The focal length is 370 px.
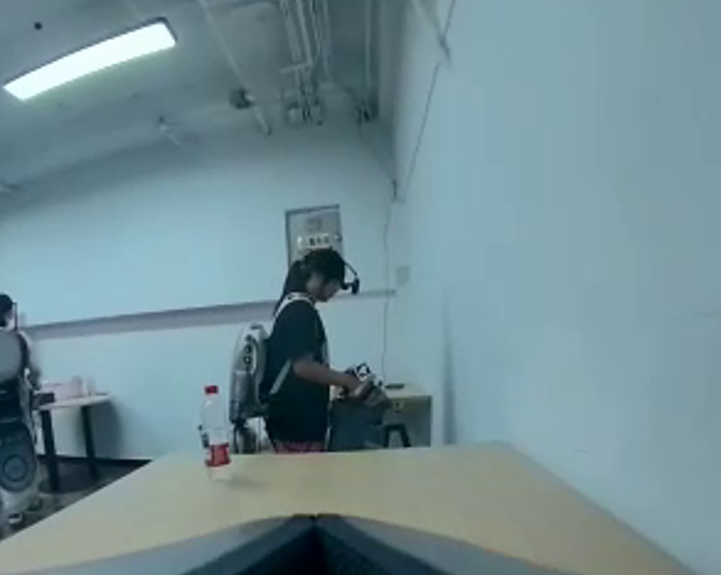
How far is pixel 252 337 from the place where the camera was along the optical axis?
5.043 ft

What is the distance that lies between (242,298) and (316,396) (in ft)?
6.030

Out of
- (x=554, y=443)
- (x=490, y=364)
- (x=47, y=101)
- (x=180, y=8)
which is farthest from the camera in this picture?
(x=47, y=101)

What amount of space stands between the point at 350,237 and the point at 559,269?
8.022 ft

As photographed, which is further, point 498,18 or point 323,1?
point 323,1

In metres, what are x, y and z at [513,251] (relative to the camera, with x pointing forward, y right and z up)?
(1.008, 0.419, 0.101)

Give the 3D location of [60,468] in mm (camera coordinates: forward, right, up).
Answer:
(2737, -2976, -1770)

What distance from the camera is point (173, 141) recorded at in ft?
10.686

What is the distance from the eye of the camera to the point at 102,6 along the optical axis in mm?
1909

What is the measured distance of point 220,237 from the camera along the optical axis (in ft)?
10.318

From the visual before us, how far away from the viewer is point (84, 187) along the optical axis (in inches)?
126.31

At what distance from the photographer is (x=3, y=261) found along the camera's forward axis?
122.76 inches

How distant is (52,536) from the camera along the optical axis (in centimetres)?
43.2

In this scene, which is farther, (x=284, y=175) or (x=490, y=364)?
(x=284, y=175)

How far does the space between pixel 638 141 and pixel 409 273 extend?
2374 mm

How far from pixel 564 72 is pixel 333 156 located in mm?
2756

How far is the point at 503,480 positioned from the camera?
2.349ft

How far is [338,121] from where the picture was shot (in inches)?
128.78

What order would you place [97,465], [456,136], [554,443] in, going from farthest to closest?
[97,465] → [456,136] → [554,443]

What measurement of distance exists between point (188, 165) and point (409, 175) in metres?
2.094

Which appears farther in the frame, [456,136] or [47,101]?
[47,101]

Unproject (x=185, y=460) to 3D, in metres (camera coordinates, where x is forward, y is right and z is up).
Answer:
(0.946, -0.509, -0.508)

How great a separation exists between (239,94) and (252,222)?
1.072 metres
